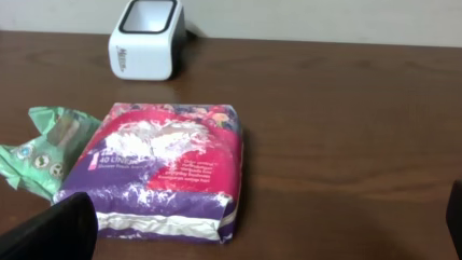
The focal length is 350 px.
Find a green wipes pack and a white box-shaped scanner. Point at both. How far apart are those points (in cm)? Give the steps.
Green wipes pack: at (33, 164), depth ≈ 29.0 cm
White box-shaped scanner: at (149, 37), depth ≈ 46.8 cm
Offset across the image ≈ 13.9 cm
Depth offset = 46.8 - 29.0 = 17.8 cm
Distance = sqrt(offset across the image^2 + depth offset^2) = sqrt(13.9^2 + 17.8^2) = 22.6 cm
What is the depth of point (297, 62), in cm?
54.3
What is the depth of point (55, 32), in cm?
64.9
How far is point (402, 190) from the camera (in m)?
0.32
